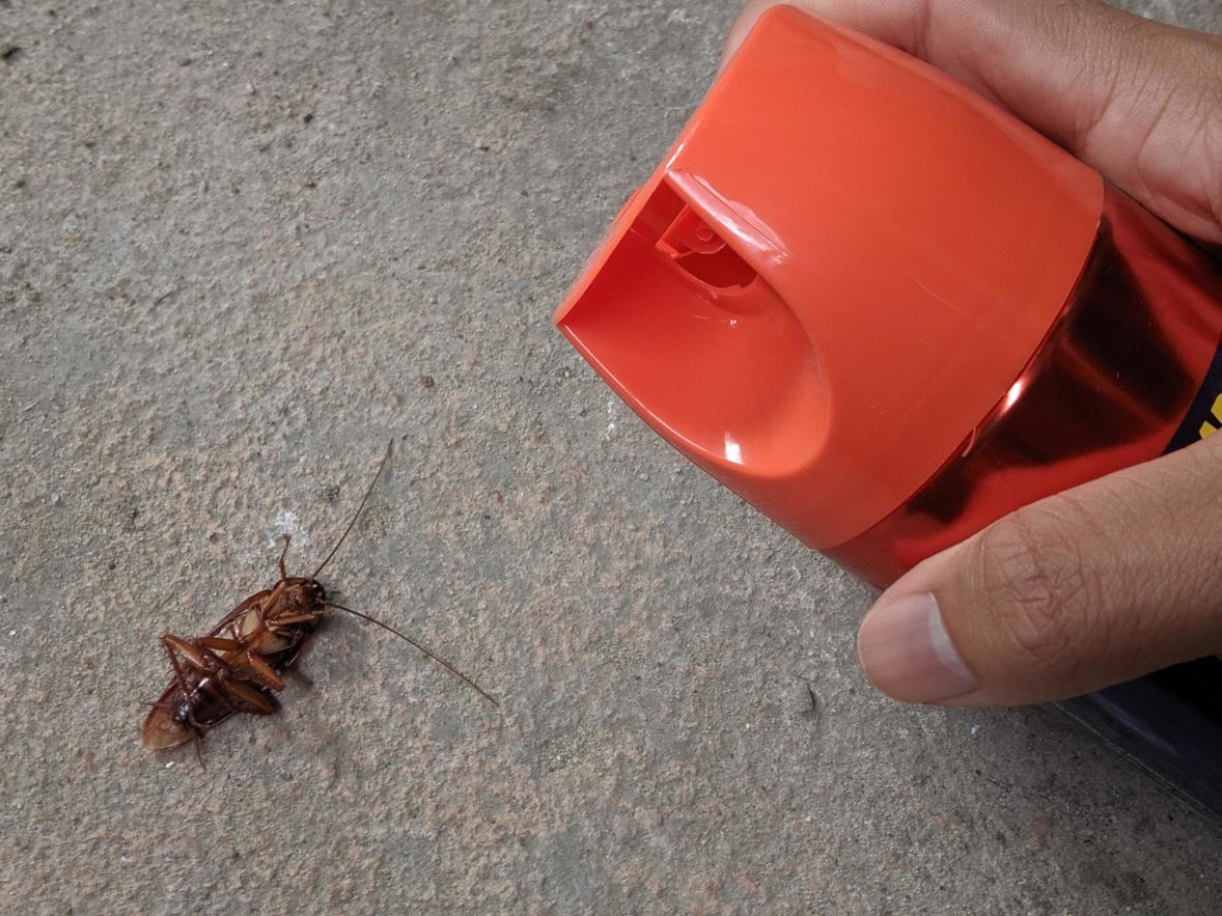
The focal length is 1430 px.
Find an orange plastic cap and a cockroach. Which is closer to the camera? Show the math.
Orange plastic cap: pixel (833, 274), depth ≈ 16.8 cm
Cockroach: pixel (253, 651), depth ≈ 24.4 cm
Depths: 16.8 < 24.4
Closer to the camera: orange plastic cap
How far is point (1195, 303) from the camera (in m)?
0.189
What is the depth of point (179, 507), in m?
0.255
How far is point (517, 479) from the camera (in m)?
0.255
